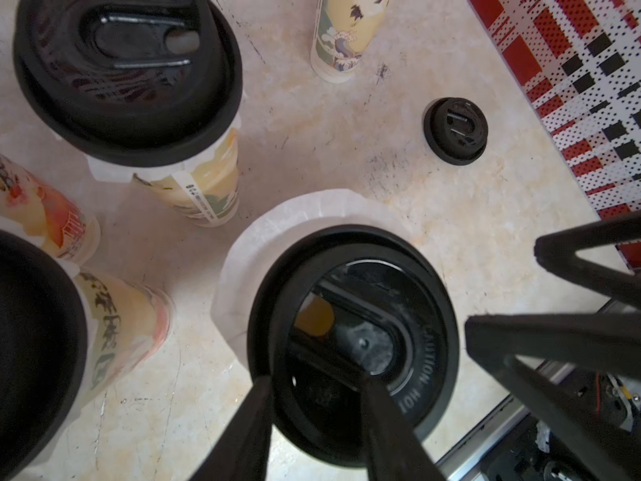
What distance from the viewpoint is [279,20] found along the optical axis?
0.34 meters

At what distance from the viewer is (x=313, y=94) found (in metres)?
0.33

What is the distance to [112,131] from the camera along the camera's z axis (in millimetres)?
103

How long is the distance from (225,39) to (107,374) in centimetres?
15.7

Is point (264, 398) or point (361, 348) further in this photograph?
point (361, 348)

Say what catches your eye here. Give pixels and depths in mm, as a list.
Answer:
- black lid (432,333): 107 mm

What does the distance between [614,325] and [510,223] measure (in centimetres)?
35.0

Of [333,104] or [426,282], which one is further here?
[333,104]

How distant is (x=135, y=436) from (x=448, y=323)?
10.87 inches

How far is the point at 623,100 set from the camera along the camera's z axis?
15.11 inches

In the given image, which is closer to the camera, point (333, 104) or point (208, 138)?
point (208, 138)

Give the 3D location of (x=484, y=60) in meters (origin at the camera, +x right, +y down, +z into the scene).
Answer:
(0.247, -0.254, 0.410)

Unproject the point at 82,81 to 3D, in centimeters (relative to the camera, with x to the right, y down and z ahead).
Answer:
(-8.8, -5.5, 9.8)

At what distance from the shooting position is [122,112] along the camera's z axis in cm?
9.8

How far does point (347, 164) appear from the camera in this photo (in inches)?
12.84

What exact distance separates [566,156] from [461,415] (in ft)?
1.46

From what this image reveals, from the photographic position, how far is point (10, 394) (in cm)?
8.1

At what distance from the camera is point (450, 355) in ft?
0.35
